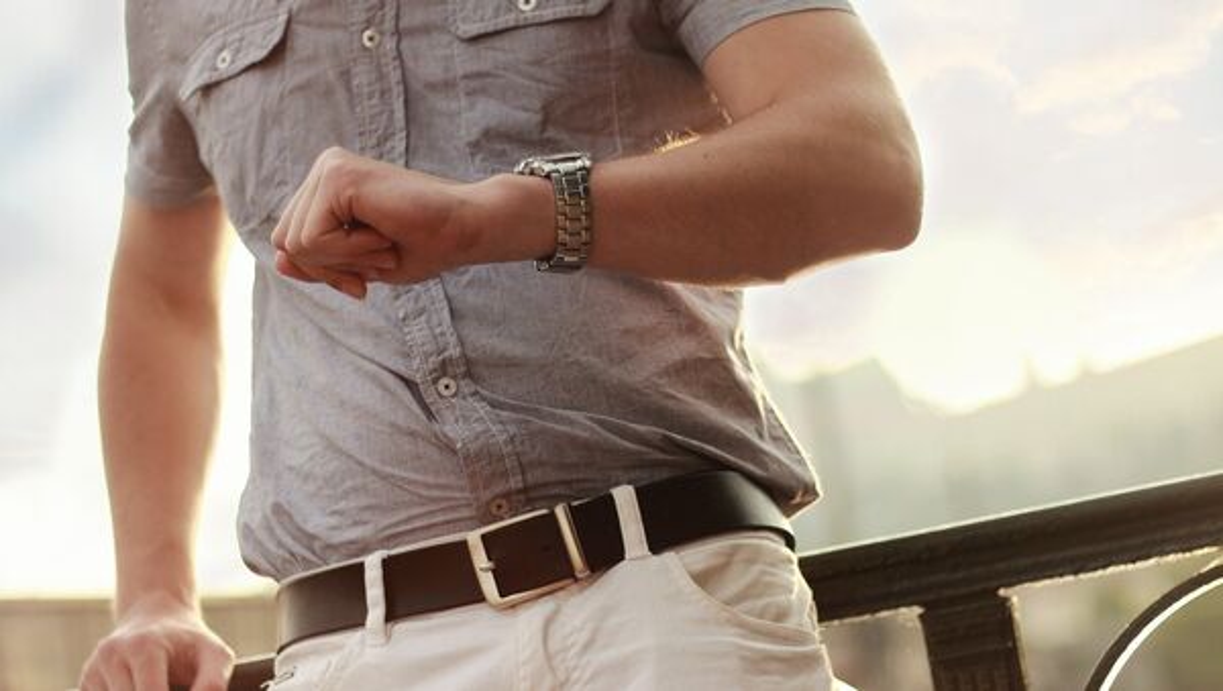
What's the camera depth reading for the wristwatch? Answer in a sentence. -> Looking through the camera, the wristwatch is about 4.2 feet away.
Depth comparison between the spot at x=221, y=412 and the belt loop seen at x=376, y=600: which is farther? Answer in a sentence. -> Of the spot at x=221, y=412 and the belt loop seen at x=376, y=600, the camera is farther from the spot at x=221, y=412.
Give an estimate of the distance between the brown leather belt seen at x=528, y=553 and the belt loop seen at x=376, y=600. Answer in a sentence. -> The distance of the brown leather belt seen at x=528, y=553 from the belt loop seen at x=376, y=600 is about 0.3 feet.
